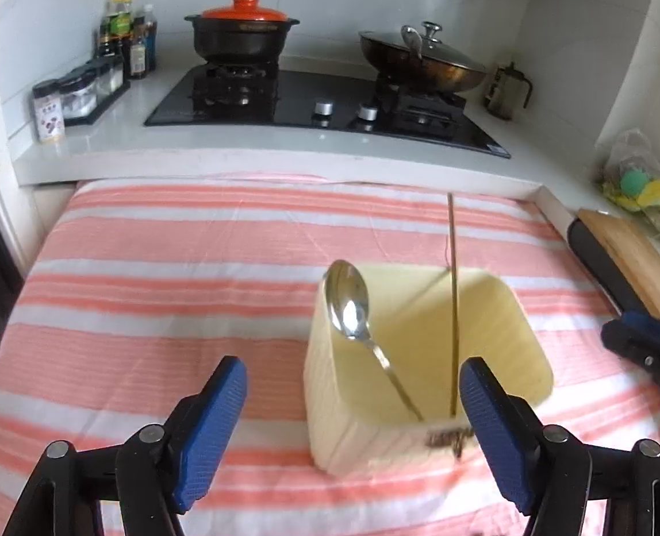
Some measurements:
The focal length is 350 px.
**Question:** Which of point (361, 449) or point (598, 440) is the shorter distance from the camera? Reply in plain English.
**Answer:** The nearer one is point (361, 449).

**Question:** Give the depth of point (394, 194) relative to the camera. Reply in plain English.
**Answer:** 58.2 centimeters.

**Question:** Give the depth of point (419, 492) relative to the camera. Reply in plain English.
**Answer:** Around 25.2 centimeters.

